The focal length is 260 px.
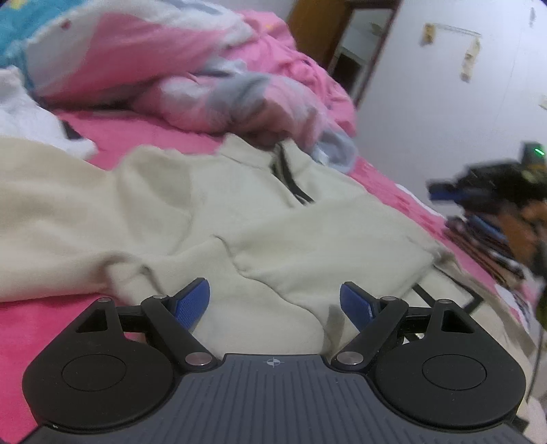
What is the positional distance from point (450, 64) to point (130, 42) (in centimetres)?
175.0

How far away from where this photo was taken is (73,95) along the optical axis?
0.31m

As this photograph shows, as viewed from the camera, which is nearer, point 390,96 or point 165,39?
point 165,39

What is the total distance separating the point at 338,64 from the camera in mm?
2250

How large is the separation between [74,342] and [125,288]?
0.217ft

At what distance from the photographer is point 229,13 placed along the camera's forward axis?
0.44 metres

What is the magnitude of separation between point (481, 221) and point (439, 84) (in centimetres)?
131.8

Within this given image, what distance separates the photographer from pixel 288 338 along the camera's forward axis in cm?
12.7

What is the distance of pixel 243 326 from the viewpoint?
12.6 cm

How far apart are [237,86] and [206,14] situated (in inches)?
8.17

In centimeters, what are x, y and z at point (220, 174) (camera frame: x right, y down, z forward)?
(-6.9, -6.4, 31.1)

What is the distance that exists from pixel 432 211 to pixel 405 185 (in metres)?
0.91

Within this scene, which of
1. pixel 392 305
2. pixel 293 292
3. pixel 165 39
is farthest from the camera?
pixel 165 39

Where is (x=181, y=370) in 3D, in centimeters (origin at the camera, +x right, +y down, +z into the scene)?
(-2.5, 4.0, 5.8)

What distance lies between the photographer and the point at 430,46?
3.933 ft

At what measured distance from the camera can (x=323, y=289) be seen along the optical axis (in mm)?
166

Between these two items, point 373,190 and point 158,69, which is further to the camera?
point 373,190

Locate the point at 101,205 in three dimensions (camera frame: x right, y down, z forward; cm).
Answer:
(-14.6, -1.6, 17.9)

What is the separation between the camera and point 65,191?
6.18 inches

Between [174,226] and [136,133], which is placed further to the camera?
[136,133]

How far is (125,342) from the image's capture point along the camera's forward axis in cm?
6.0

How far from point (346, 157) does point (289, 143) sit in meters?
0.25

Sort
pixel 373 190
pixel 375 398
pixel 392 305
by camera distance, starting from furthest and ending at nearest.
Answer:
pixel 373 190 > pixel 392 305 > pixel 375 398
